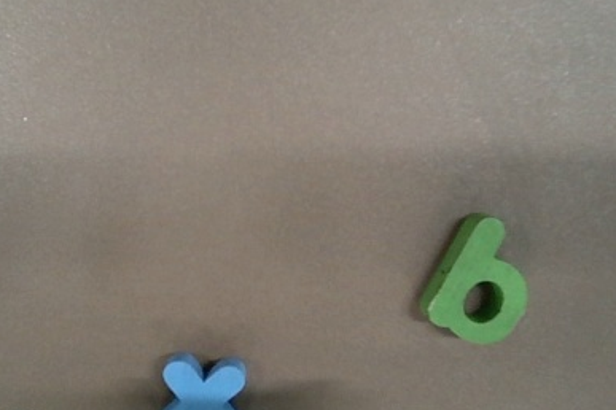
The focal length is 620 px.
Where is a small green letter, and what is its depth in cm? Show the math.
Position in the image: (470, 267)
Edge pixels: (445, 260), (525, 305)
Span in pixels = sqrt((525 - 445)**2 + (305 - 260)**2) = 92 px
Physical span ~ 2.5 cm
Depth = focal length * physical span / span in pixels = 620 * 2.5 / 92 = 16.8 cm
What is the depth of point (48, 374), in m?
0.173
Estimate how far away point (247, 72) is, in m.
0.162
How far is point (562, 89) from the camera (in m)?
0.163
